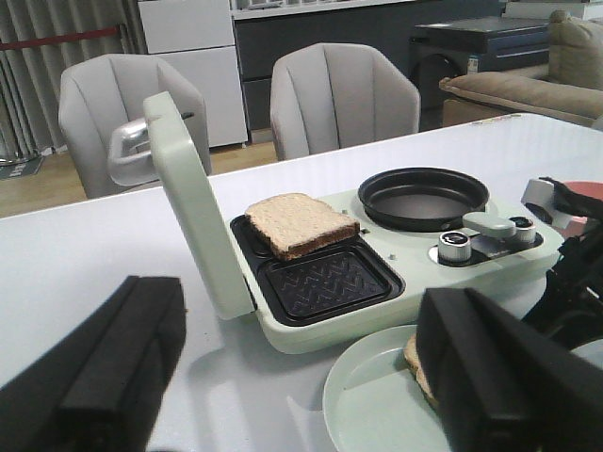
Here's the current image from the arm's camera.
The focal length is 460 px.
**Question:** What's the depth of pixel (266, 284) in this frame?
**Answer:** 48.2cm

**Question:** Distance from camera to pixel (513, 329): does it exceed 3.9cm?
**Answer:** yes

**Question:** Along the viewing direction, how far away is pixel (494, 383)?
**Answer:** 8.1cm

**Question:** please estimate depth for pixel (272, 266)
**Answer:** 51.1cm

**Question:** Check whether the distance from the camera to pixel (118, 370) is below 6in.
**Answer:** yes

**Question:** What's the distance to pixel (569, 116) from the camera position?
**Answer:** 153.6cm

